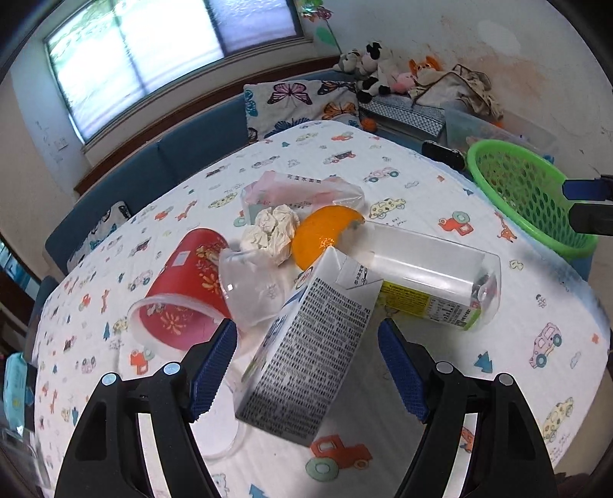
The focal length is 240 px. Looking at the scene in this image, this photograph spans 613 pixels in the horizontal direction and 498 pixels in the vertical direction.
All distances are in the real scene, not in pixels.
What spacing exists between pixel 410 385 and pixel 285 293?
149 millimetres

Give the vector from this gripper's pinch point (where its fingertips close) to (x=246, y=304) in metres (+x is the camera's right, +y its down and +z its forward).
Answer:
(-0.043, -0.003, 0.038)

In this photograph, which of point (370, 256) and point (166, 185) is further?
point (166, 185)

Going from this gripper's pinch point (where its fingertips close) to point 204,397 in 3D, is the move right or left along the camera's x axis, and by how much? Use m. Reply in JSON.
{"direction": "left", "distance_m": 0.036}

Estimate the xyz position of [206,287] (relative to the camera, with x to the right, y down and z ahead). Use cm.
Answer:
(-7.1, 1.9, 15.7)

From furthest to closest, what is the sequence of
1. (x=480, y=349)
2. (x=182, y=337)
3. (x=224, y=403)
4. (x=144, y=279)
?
(x=144, y=279) → (x=182, y=337) → (x=224, y=403) → (x=480, y=349)

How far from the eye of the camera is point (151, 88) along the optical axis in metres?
1.14

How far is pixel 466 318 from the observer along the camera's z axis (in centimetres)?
13.4

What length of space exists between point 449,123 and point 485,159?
507 mm

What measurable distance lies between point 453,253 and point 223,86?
1.76m

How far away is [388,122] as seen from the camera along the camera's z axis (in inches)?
39.37

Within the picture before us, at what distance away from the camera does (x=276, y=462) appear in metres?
0.12

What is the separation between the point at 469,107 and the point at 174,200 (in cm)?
107.7

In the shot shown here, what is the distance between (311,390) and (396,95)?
126.1 centimetres

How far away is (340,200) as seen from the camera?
22.6 cm

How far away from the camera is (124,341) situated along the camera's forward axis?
21.7 centimetres

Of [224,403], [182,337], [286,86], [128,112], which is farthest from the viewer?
[128,112]

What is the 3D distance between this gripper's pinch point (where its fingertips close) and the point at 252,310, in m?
0.06

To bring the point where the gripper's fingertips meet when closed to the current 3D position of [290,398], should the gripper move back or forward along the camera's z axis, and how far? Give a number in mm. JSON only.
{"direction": "back", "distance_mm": 35}

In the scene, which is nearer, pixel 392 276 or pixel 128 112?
pixel 392 276

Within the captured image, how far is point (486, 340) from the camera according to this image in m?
0.14

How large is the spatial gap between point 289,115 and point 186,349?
1085 mm

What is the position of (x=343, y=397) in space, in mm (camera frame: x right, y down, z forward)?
(27, 95, 144)

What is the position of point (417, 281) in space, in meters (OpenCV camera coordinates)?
(0.095, 0.018, 0.186)

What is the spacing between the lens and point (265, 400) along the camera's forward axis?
0.09m

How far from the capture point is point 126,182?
918 millimetres

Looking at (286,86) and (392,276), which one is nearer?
(392,276)
